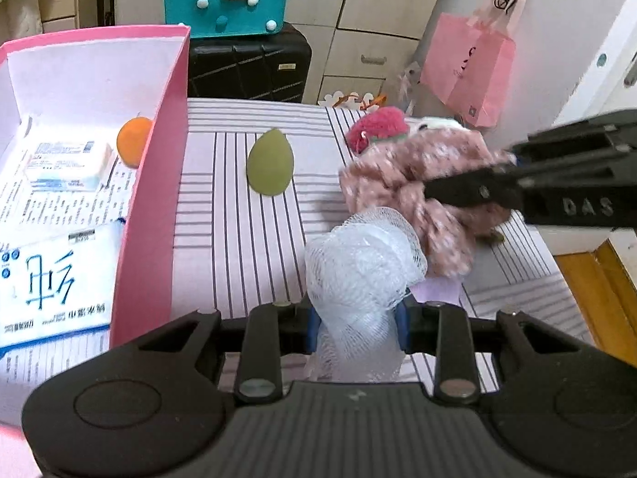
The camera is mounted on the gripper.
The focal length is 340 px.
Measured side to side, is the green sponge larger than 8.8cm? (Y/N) N
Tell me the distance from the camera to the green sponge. That's 25.8cm.
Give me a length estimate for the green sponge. It comes to about 5.4cm.
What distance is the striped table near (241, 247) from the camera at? Approximately 23.6cm.
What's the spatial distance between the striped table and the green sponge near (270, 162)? Estimated: 6.9cm.
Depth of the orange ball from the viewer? Estimated at 23.1cm.
